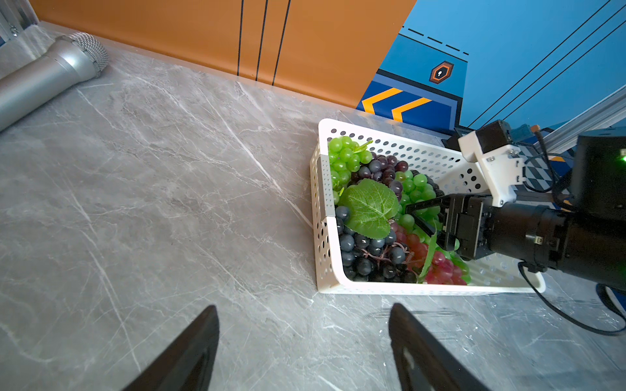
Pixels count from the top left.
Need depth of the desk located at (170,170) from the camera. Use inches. 11.2 in
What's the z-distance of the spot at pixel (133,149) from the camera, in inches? 11.2 in
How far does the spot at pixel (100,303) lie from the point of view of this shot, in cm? 20.1 cm
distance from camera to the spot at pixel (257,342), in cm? 22.3 cm
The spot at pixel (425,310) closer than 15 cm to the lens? Nope
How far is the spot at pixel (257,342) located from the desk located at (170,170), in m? 0.221 m
